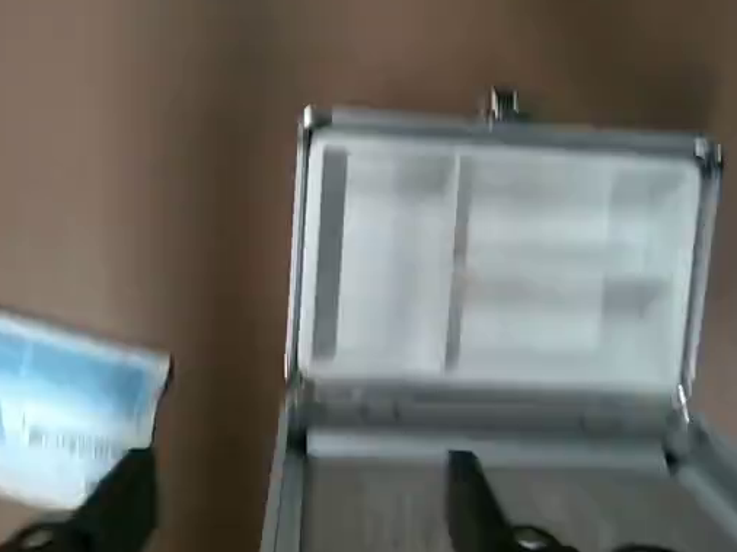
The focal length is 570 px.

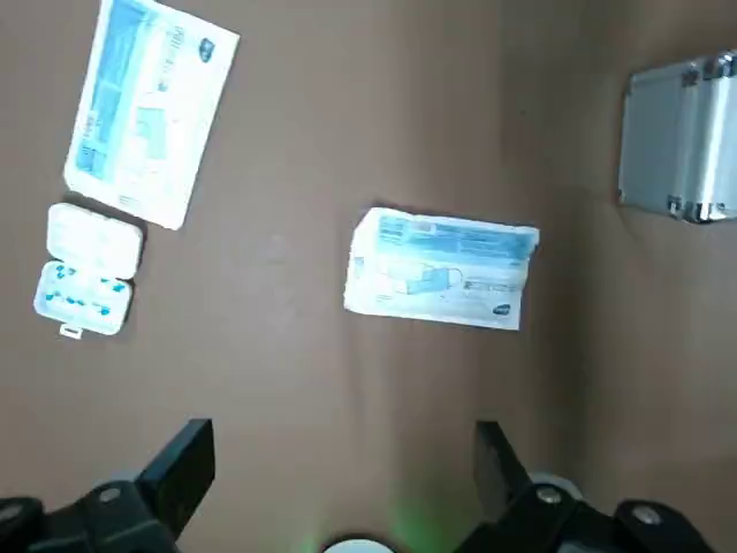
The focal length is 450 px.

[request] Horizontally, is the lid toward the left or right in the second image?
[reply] Left.
